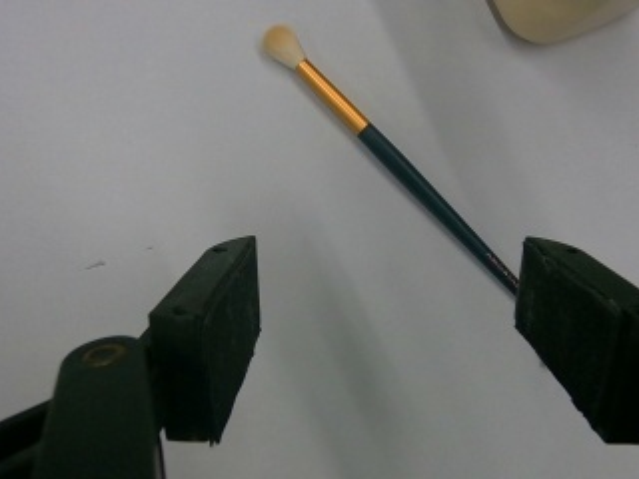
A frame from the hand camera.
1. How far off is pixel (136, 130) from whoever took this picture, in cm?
About 16.6 cm.
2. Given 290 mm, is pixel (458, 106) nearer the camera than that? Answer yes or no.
Yes.
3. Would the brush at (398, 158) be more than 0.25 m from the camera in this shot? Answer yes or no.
No.
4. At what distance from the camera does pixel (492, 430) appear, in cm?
About 17.5 cm.
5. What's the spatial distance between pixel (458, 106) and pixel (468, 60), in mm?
About 21 mm.
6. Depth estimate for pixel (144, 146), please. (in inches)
About 6.5 in.
